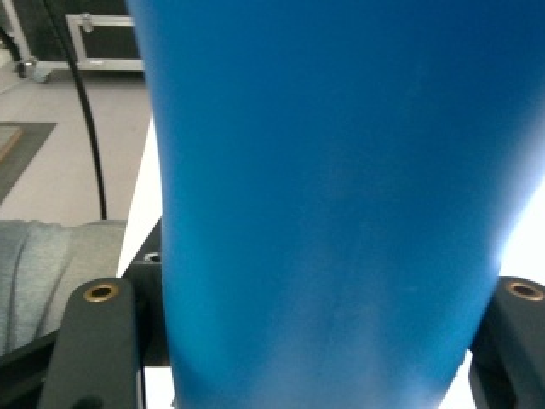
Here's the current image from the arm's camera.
**Question:** How far is point (7, 130) from me, looking through this camera?
**Answer:** The depth is 154.1cm.

**Question:** What depth does the camera see point (426, 166) at?
**Answer:** It's 4.3cm away.

**Question:** Please determine how far apart point (7, 130) and point (416, 367) are.
**Answer:** Approximately 191.7cm.

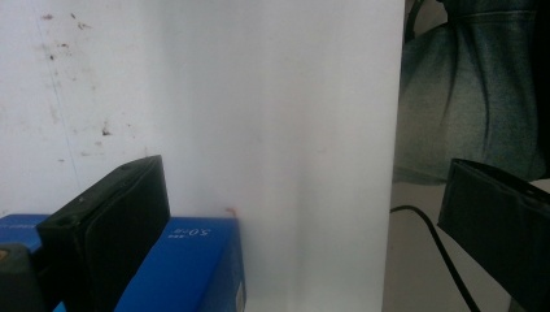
**Question:** How far is point (292, 100) from me, looking through this camera?
**Answer:** The depth is 23.6cm.

**Question:** What depth does the camera see point (300, 111) at?
**Answer:** It's 23.8cm away.

**Question:** Please determine how far apart point (270, 147) and point (292, 100) are.
**Answer:** Approximately 4.5cm.

